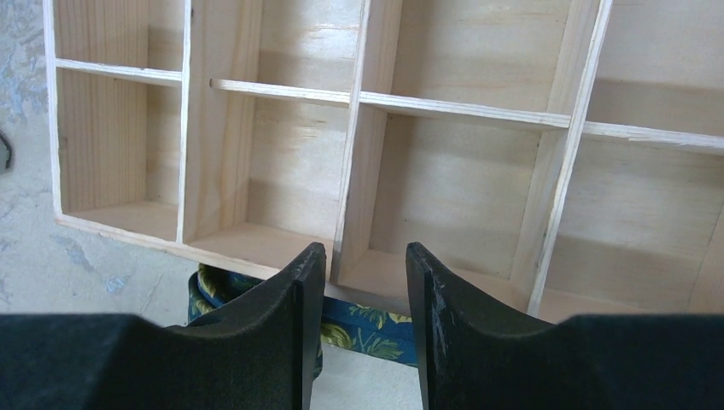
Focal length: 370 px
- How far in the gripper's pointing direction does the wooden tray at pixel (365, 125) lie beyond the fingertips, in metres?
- about 0.040 metres
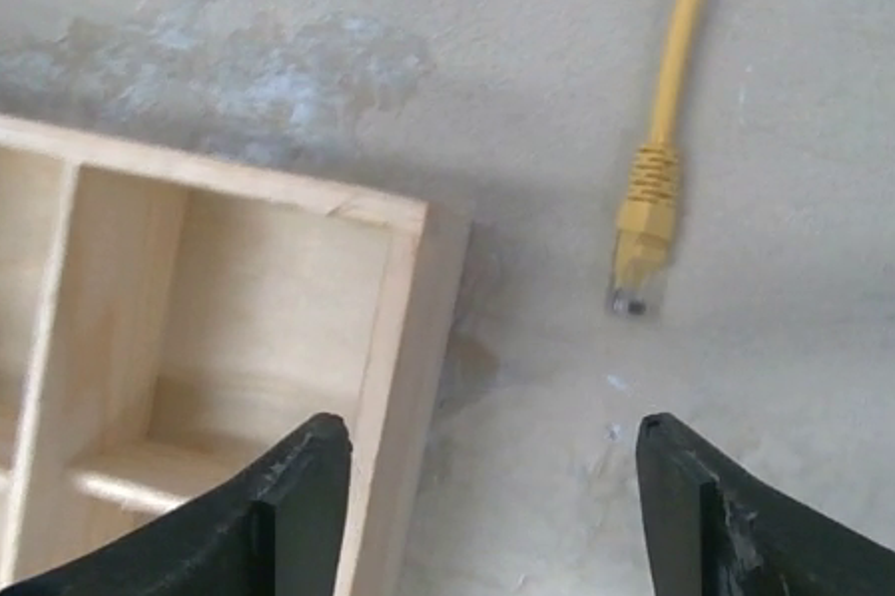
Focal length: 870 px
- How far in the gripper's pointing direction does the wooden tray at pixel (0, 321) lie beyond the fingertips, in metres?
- about 0.075 metres
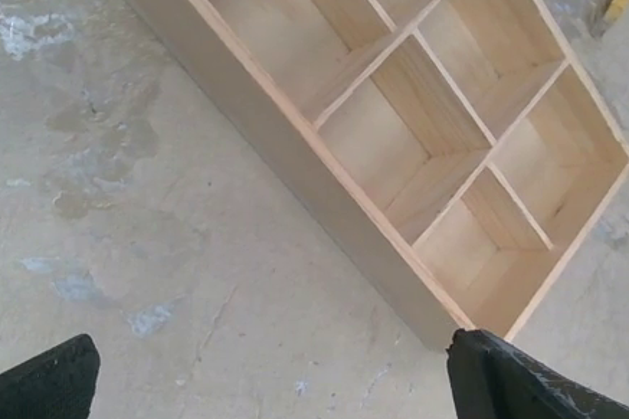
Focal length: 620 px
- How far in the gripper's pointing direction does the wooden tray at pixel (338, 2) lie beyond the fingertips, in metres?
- about 0.215 metres
